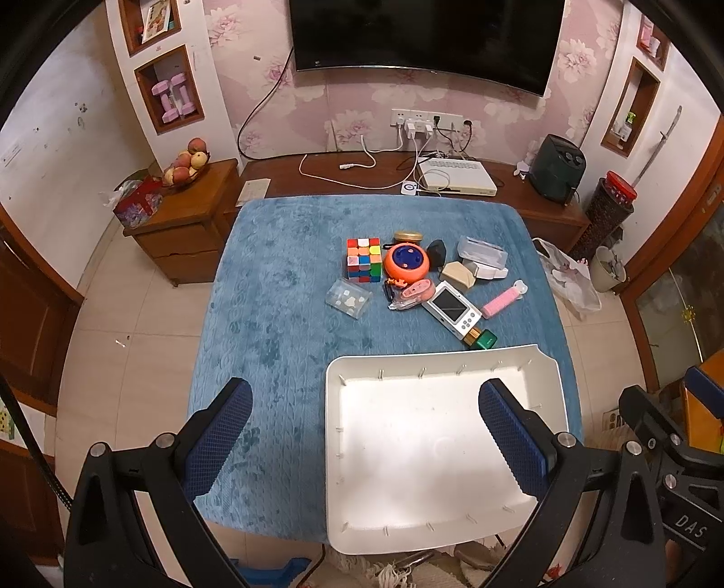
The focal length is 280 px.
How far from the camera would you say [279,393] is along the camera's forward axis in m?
0.383

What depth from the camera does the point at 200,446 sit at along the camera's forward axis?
0.220ft

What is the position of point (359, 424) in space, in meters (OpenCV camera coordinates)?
(-0.005, 0.169, 0.361)

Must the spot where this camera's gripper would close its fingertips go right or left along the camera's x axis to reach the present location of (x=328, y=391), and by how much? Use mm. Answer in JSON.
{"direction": "left", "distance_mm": 39}

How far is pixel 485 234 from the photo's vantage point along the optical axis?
535mm

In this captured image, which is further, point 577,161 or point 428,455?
point 577,161

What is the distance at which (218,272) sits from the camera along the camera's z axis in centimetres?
49.0

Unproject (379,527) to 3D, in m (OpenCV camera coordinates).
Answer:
(0.023, 0.302, 0.285)

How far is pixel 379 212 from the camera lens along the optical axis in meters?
0.560

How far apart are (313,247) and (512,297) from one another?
37.5 centimetres

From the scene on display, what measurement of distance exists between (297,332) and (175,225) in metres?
0.844

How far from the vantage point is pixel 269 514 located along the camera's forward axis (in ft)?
0.952

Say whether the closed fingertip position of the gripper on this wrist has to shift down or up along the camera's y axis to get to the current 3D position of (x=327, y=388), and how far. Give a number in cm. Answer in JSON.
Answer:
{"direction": "down", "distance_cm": 6.3}

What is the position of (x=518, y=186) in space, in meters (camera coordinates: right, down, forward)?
(0.754, -0.566, 1.108)

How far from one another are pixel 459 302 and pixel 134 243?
6.742 ft

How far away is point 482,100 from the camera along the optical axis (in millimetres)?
918

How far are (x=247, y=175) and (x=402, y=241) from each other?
1013mm

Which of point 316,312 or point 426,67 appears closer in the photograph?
point 316,312

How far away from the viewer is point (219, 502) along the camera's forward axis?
291 millimetres

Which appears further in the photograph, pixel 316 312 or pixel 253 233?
pixel 253 233

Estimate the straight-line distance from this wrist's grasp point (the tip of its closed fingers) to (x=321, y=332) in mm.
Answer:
308

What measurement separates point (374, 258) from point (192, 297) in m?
1.167

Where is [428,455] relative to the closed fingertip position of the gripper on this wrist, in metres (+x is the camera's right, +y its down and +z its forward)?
(0.091, 0.176, 0.206)

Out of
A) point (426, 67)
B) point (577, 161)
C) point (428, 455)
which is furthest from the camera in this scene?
point (577, 161)

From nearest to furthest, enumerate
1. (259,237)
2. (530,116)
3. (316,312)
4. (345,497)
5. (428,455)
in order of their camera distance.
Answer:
(345,497)
(428,455)
(316,312)
(259,237)
(530,116)

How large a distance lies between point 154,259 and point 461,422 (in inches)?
54.26

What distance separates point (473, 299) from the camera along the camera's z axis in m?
0.460
